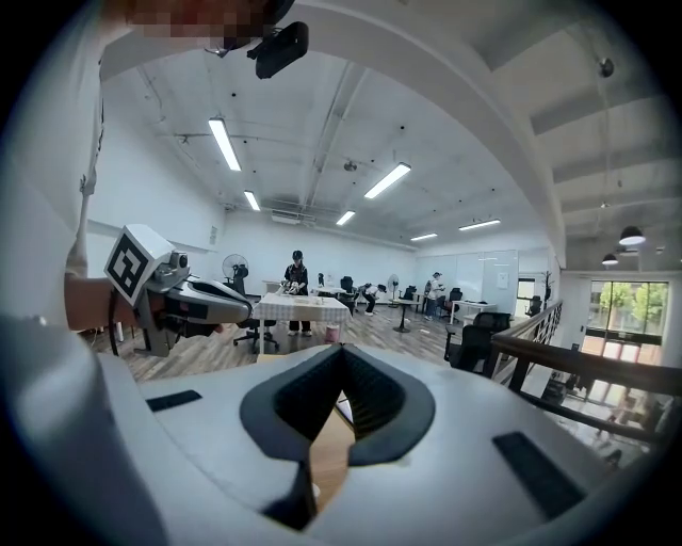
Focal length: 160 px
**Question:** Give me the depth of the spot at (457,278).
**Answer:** 531.4 cm

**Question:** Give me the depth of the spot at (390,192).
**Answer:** 444.7 cm

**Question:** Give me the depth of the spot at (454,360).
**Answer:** 140.8 cm

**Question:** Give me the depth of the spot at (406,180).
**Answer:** 376.1 cm

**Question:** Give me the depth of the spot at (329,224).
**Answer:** 603.3 cm

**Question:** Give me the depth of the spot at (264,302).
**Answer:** 202.2 cm

